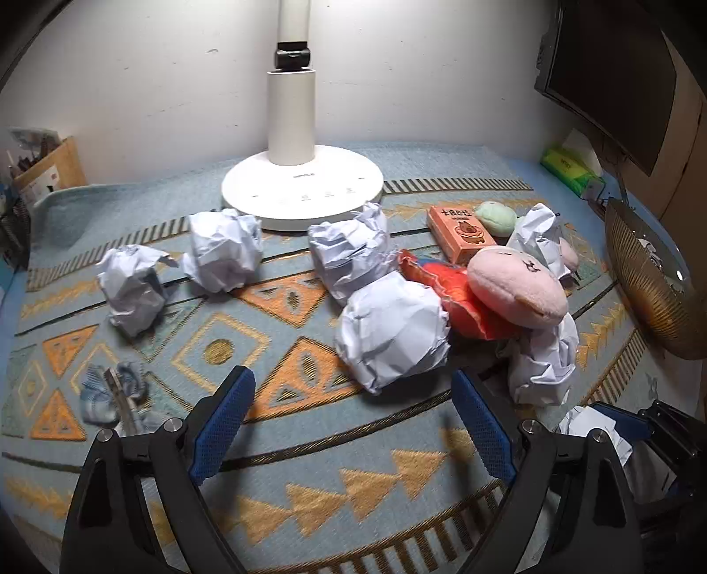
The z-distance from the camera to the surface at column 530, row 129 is 0.362 meters.
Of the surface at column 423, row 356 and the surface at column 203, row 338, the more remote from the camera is the surface at column 203, row 338.
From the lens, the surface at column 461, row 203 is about 0.257 meters away.
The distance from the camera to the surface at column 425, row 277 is 0.132 meters.
